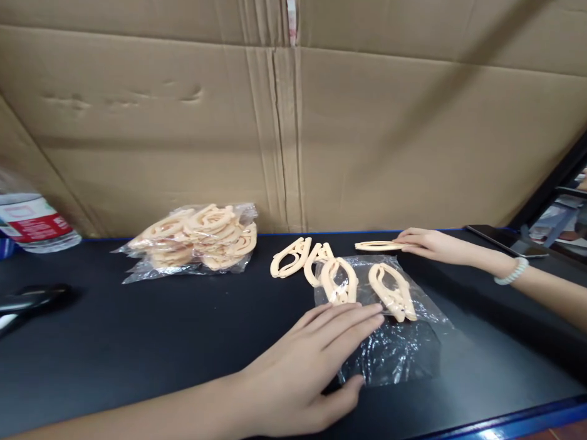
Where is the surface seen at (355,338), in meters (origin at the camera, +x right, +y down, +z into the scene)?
(0.060, 0.152, 0.187)

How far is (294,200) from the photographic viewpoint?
1.442ft

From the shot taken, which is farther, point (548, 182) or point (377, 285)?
point (548, 182)

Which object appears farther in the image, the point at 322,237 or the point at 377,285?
the point at 322,237

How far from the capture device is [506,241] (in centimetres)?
47.5

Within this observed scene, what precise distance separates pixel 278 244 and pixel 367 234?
0.194m

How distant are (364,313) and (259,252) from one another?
0.816 ft

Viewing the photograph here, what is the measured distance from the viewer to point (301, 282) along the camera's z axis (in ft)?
1.095

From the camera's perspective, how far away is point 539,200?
0.403 m

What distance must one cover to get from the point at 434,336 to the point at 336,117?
44.6 cm

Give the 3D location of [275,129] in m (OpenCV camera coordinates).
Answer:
(-0.029, -0.213, 0.363)

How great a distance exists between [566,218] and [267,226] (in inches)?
95.85

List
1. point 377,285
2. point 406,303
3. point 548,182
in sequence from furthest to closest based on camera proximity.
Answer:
1. point 548,182
2. point 377,285
3. point 406,303

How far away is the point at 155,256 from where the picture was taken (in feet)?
1.215

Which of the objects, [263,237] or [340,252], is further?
[263,237]

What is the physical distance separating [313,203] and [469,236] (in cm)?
44.1

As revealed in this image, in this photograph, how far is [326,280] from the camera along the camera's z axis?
0.314 metres

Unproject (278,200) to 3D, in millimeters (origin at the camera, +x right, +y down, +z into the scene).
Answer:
(-30, -58, 451)

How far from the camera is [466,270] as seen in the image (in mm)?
323

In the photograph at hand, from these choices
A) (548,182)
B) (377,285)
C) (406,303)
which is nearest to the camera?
(406,303)

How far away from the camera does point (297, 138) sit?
1.175ft

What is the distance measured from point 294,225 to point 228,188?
0.574 ft

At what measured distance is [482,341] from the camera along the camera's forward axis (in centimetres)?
20.9
